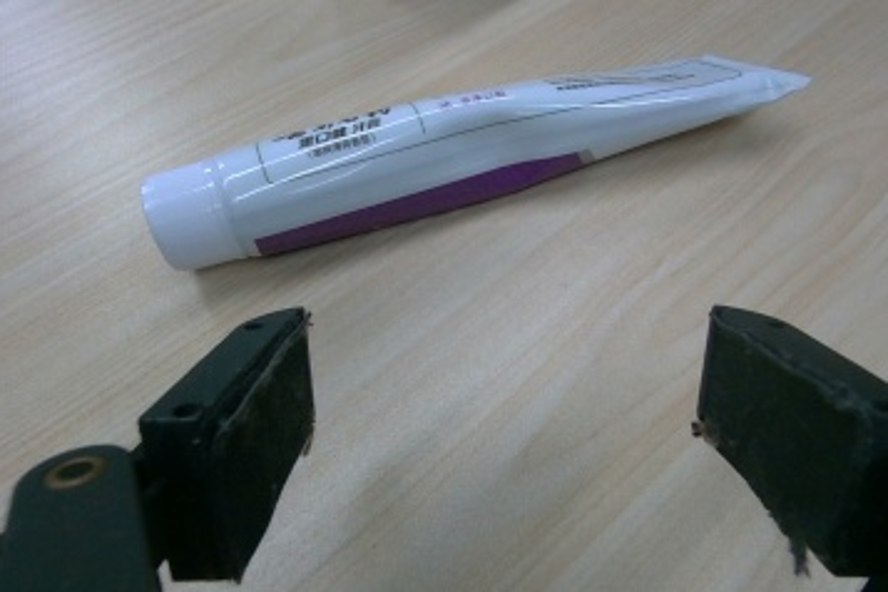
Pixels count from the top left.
Question: Guess the length of the toothpaste tube @ (461,155). [cm] Reply in plain English.
Answer: From one end to the other, the toothpaste tube @ (461,155) is roughly 19.1 cm.

Question: What's the toothpaste tube @ (461,155)'s width? [cm] Reply in plain English.
Answer: A grasp on the toothpaste tube @ (461,155) requires a jaw opening of about 3.1 cm.

Question: What depth does the camera see the toothpaste tube @ (461,155) at? [cm] Reply in plain English.
Answer: The range from the camera to the toothpaste tube @ (461,155) is 15.4 cm.

